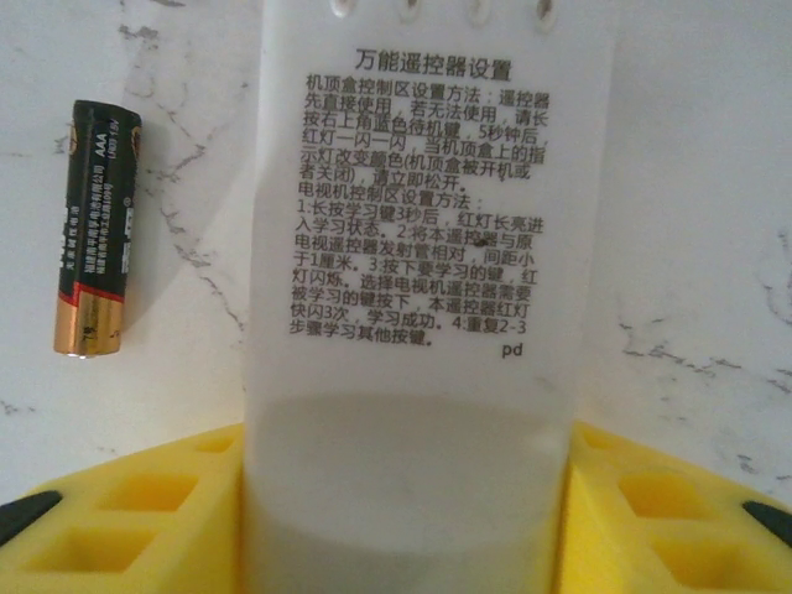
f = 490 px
wrist view, fingers at the remote located at (x=421, y=248), up or down?
up

How far back from the lens is the remote located at (x=421, y=248), in cm? Roughly is fine. Digits only.
6

